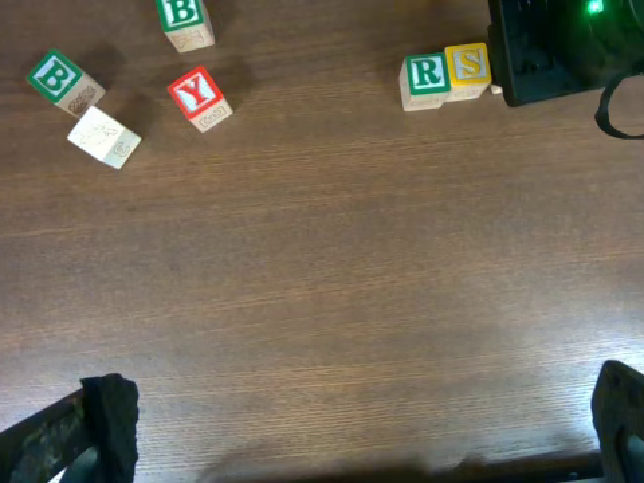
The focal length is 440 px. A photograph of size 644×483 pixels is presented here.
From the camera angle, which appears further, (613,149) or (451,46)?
(613,149)

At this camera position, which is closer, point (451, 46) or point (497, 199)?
point (451, 46)

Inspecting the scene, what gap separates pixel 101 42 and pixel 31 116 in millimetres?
79

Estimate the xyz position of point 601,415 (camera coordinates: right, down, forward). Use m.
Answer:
(0.055, 0.034, 0.082)

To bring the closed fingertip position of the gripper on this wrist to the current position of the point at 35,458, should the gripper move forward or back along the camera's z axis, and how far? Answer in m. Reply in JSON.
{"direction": "back", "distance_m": 0.028}

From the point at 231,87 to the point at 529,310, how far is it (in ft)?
0.948

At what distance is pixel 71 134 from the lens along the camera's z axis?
0.317m

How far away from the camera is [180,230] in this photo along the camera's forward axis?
1.118 ft

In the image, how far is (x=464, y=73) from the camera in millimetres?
306

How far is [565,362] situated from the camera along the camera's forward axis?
320 mm

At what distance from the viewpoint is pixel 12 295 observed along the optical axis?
34.3cm

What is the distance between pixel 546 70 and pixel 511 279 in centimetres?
15.9

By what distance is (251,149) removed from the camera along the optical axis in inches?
13.49

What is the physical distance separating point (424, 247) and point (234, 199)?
15.1 centimetres

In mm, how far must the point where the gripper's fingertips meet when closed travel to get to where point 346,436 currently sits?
255

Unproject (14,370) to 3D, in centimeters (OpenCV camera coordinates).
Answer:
(-22.9, 9.7, 33.9)

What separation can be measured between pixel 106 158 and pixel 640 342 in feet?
1.391

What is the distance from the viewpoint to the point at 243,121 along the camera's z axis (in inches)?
13.56

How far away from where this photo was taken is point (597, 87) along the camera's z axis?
0.773ft

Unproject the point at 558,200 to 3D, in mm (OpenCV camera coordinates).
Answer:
(186, -32, 328)

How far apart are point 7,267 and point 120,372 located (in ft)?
0.386

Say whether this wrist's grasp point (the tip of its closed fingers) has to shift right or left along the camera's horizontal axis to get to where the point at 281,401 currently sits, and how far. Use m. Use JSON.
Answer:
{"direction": "left", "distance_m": 0.036}

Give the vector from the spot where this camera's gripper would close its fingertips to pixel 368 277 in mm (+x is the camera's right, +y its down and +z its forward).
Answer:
(30, -7, 236)

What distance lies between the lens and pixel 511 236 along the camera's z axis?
0.328 metres
